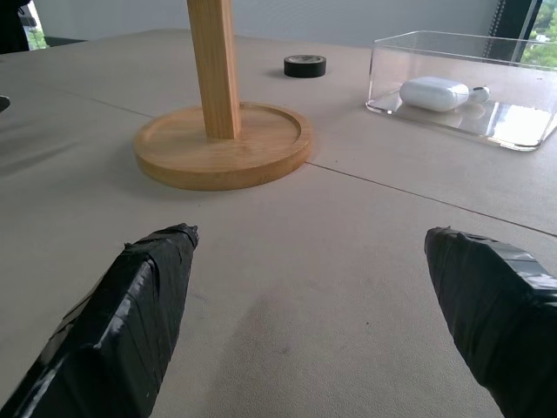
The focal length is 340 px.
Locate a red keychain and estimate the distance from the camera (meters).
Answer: I can't see the red keychain here.
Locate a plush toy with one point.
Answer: I don't see the plush toy anywhere in the frame.
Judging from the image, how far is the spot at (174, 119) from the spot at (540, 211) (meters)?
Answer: That's roughly 0.253 metres.
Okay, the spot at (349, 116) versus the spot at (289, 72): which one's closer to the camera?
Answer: That's the spot at (349, 116).
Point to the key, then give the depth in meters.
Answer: I don't see a key.
